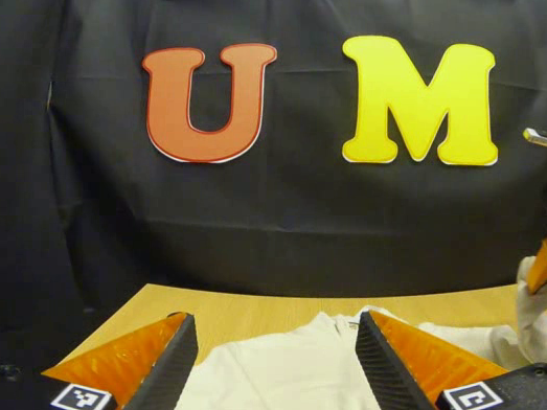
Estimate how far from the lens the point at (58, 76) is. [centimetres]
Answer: The depth is 64.6 centimetres.
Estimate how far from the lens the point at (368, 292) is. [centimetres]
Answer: The depth is 70.2 centimetres.
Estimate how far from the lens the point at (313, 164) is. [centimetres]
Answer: The depth is 65.2 centimetres.
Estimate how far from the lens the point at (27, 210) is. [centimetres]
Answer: The depth is 64.5 centimetres.
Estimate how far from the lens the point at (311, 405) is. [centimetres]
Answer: The depth is 37.3 centimetres.
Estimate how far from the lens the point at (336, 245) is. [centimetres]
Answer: The depth is 68.2 centimetres.
